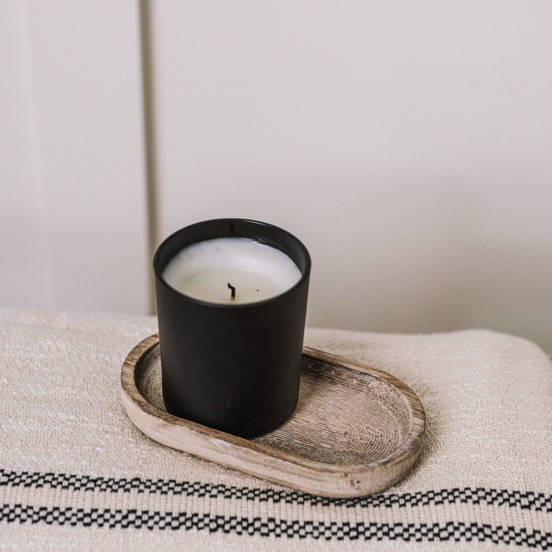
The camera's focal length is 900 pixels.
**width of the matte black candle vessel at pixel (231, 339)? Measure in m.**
Looks like 0.072 meters.

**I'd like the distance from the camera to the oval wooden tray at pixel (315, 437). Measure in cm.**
Approximately 48.2 centimeters.

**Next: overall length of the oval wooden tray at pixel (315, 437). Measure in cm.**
15.9 centimeters or so.

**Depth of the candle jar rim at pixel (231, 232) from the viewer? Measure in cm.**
Its depth is about 49.1 centimeters.

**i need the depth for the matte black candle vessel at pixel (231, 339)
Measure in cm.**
About 44.3 centimeters.

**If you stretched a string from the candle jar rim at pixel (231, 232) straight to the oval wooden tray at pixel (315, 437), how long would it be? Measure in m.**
Around 0.119 meters.

